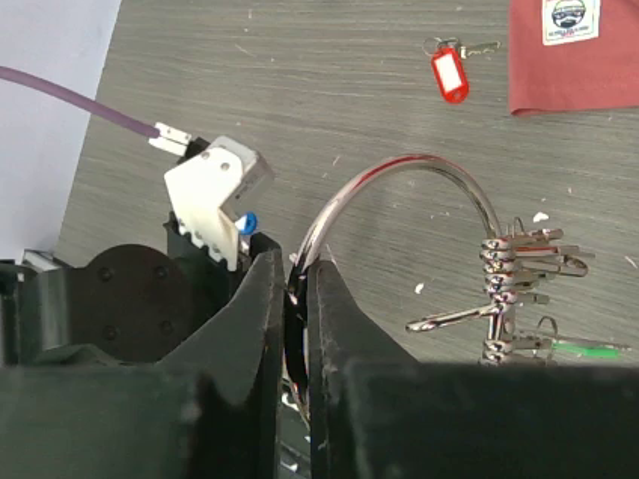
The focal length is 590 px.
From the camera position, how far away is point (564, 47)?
412 mm

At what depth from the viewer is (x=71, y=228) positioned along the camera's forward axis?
2.490 ft

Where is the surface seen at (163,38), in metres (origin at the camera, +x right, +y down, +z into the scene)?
(-0.186, -0.241, 0.687)

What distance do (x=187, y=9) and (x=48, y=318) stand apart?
0.511 metres

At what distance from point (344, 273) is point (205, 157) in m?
0.195

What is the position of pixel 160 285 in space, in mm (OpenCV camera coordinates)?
(-77, 22, 287)

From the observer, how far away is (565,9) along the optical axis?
16.23 inches

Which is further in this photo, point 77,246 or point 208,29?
point 77,246

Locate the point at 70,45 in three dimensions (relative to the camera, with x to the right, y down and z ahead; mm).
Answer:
(-334, -259, 766)

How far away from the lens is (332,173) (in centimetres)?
52.7

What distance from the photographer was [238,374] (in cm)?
7.6

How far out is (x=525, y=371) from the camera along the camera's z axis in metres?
0.035

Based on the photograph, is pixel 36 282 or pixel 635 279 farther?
pixel 635 279

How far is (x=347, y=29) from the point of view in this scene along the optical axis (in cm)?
53.4

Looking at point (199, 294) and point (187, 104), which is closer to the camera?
point (199, 294)

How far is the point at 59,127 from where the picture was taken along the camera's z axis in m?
0.787

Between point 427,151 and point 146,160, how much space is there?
13.99 inches

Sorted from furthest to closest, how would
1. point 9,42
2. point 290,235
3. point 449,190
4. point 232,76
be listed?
point 9,42
point 232,76
point 290,235
point 449,190

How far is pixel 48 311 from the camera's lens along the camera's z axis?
0.255 metres

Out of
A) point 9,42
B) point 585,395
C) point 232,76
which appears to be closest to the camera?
point 585,395

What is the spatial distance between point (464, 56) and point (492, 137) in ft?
0.236

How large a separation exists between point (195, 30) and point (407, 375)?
68.2cm

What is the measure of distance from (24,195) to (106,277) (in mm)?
589
